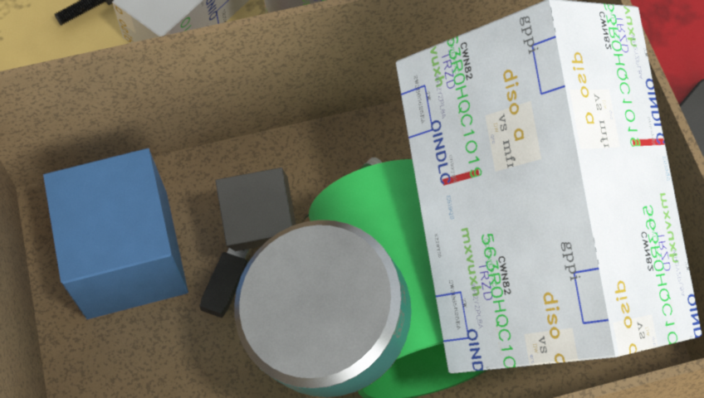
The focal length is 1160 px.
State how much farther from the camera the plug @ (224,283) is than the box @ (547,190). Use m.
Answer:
0.180 meters.
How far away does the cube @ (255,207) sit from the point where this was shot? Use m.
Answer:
0.654 meters.
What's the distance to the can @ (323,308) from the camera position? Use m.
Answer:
0.563 meters.
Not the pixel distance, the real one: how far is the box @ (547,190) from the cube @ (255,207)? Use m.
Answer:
0.198 meters.
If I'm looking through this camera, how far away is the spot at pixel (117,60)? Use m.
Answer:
0.649 meters.
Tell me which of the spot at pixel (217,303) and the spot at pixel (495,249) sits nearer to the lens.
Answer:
The spot at pixel (495,249).
